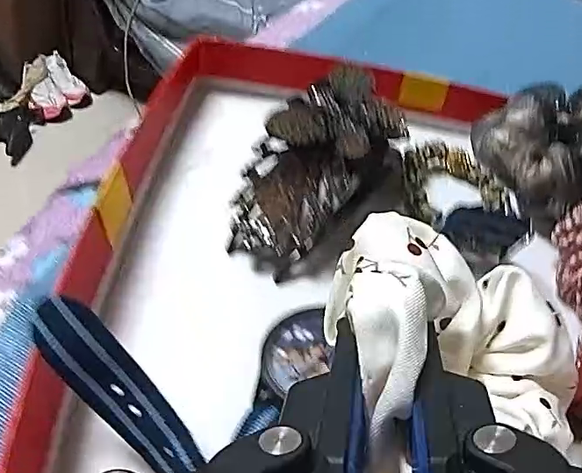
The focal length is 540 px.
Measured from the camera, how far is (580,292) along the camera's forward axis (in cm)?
18.4

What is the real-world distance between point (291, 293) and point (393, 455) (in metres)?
0.100

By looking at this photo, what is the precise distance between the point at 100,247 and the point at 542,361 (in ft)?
0.449

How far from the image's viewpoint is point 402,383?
0.297 ft

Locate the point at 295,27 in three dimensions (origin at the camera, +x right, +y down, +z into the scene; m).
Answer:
(0.000, -0.149, 0.367)

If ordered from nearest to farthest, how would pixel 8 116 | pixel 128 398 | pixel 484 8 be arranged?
pixel 128 398, pixel 484 8, pixel 8 116

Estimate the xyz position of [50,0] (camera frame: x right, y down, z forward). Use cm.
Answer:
(-80.3, -72.2, 148.9)

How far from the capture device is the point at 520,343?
11.1cm

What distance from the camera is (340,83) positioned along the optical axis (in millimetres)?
201

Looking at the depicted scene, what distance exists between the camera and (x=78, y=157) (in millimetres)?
1447

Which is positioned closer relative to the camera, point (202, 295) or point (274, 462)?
point (274, 462)

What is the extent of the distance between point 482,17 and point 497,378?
0.431 meters

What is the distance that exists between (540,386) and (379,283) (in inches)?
1.89

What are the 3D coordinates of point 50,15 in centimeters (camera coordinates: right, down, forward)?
(-81.2, -68.6, 152.5)

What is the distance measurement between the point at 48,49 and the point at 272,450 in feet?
6.083

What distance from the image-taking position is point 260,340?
176mm

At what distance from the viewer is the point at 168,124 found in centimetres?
23.8

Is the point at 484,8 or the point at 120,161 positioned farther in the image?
the point at 484,8

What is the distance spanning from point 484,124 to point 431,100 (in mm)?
35

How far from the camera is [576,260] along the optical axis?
19.5 centimetres

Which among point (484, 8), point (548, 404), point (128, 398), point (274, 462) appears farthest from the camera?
point (484, 8)

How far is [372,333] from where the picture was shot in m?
0.095

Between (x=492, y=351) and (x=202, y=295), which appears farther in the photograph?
(x=202, y=295)
